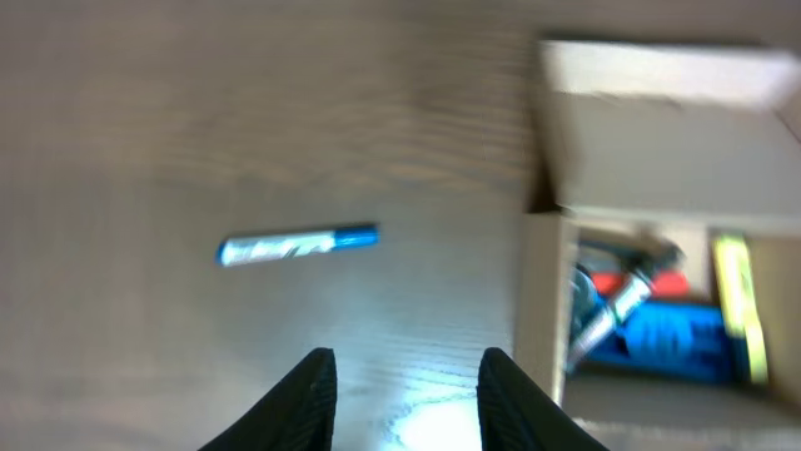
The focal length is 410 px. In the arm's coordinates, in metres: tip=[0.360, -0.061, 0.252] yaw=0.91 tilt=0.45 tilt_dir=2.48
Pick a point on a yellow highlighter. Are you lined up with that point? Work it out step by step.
Yellow highlighter: at (732, 261)
Going straight down, the gripper lands at: (402, 262)
Offset right in the image ≈ 0.268 m
Offset up in the image ≈ 0.007 m
Image right, in the arm's axes = (cos(yaw), sin(yaw)) = (cos(0.91), sin(0.91)) = (0.614, 0.790)
Image up, in the arm's axes = (-sin(yaw), cos(yaw)) = (-0.790, 0.614)
Move = offset right · image right + offset up · image up = 0.268 · (0.614, 0.790) + 0.007 · (-0.790, 0.614) = (0.159, 0.216) m
Target = tip + move = (0.360, -0.061) + (0.159, 0.216) = (0.519, 0.155) m
Distance to move = √(0.159² + 0.216²) = 0.268 m
Lined up (within 0.02 m)? 0.268 ≥ 0.02, so no
